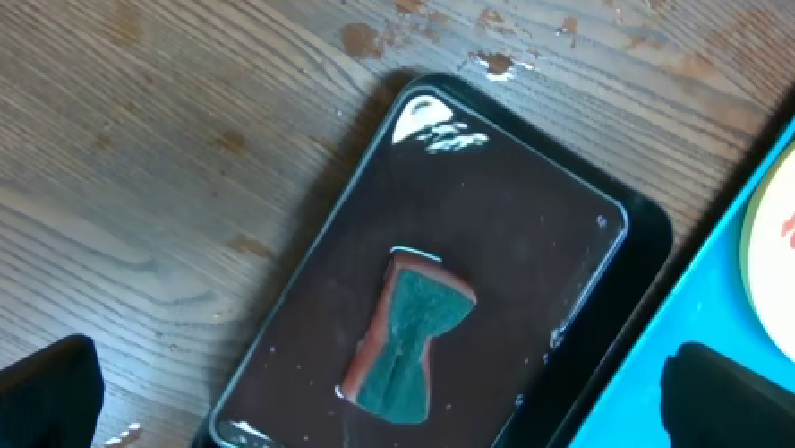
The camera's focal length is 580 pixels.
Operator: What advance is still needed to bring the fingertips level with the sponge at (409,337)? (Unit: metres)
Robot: ~0.191m
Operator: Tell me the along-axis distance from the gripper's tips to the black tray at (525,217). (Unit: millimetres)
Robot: ~240mm
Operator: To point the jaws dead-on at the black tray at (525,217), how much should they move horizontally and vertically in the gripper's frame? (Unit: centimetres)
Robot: 8.9cm to the right; 11.8cm down
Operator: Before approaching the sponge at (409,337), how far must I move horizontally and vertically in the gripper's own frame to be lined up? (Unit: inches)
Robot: 0.6in to the right; 6.7in down
